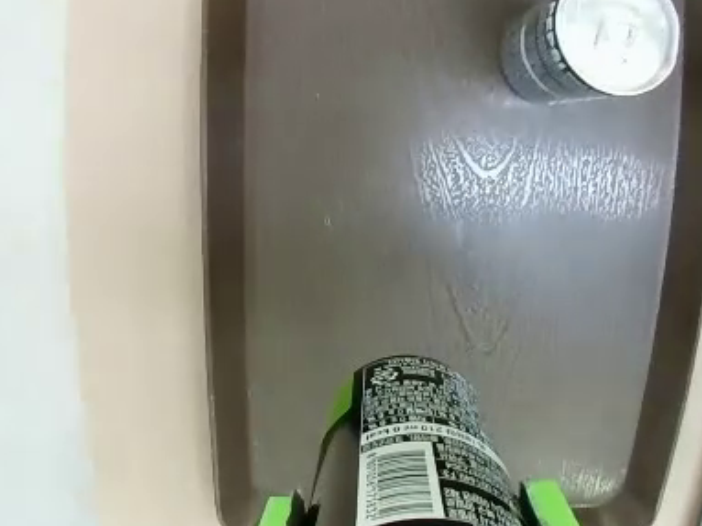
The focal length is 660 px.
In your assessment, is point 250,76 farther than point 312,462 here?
No

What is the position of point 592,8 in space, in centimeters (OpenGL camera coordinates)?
(9.1, 9.9, -23.1)

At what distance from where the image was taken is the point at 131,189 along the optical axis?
0.370 m

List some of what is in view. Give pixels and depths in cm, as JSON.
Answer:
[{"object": "brown tray", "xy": [329, 241], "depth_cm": 37.4}]

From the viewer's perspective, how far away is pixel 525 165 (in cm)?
36.1

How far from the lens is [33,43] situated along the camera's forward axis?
0.360m

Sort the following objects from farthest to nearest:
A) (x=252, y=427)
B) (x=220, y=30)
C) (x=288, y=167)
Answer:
(x=252, y=427), (x=288, y=167), (x=220, y=30)

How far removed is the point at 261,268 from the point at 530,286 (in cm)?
15.6

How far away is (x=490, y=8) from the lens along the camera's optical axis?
13.47 inches

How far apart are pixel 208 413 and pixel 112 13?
23.9cm

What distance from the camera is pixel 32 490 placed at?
0.455m

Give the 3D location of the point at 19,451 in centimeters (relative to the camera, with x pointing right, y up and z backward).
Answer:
(-25.1, -13.7, -44.4)

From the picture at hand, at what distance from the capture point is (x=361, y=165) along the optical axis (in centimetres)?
36.4

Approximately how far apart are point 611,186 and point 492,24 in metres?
0.114

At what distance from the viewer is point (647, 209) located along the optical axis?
365mm

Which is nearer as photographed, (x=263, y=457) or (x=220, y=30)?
(x=220, y=30)

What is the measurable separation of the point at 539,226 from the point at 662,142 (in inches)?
3.57

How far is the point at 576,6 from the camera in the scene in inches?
9.09
